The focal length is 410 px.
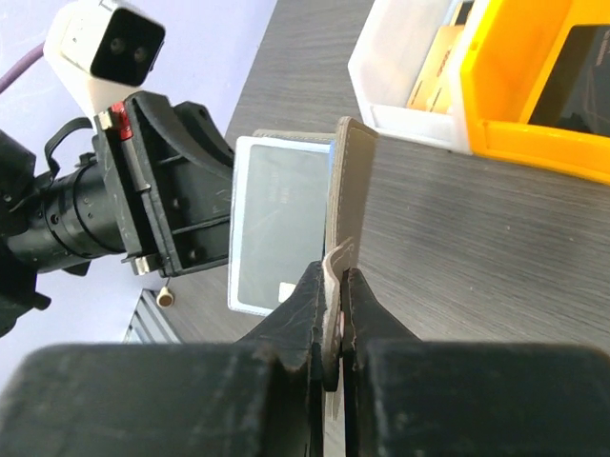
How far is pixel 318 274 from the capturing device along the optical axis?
13.2cm

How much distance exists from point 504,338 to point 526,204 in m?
0.10

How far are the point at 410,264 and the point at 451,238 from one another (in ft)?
0.14

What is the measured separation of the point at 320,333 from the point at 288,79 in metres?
0.55

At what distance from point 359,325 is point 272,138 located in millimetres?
136

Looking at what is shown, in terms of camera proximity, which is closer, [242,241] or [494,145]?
[242,241]

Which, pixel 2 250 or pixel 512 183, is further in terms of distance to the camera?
pixel 512 183

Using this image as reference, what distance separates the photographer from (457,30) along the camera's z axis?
36.3 centimetres

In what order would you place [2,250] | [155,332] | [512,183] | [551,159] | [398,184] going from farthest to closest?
[155,332] > [398,184] > [512,183] > [2,250] > [551,159]

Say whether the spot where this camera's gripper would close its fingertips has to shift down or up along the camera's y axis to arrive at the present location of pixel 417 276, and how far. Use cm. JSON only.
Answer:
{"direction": "down", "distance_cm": 2.3}

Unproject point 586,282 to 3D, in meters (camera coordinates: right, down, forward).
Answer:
(0.178, 0.034, 0.242)

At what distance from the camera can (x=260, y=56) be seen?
0.67m

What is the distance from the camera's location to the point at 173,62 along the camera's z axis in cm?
69.1

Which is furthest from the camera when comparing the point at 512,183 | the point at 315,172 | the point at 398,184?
the point at 398,184

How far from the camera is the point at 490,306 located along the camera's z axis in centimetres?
28.7

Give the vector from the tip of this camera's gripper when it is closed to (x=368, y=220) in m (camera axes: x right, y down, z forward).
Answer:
(0.051, -0.025, 0.251)

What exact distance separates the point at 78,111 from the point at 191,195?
522 millimetres

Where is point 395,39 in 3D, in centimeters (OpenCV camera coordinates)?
(8.1, -17.0, 36.4)

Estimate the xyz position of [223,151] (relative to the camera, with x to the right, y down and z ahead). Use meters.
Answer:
(-0.048, -0.046, 0.253)

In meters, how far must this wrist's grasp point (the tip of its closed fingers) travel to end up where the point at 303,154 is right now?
0.07

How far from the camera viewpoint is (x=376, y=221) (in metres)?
0.39

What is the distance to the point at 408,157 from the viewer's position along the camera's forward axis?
14.99 inches

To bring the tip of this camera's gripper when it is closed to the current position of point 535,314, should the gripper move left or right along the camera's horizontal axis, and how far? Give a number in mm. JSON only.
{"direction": "right", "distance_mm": 143}

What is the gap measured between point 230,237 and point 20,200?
0.13 m

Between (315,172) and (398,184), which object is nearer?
(315,172)

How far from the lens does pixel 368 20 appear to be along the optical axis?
35.2 cm

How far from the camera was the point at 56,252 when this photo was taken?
0.26 meters
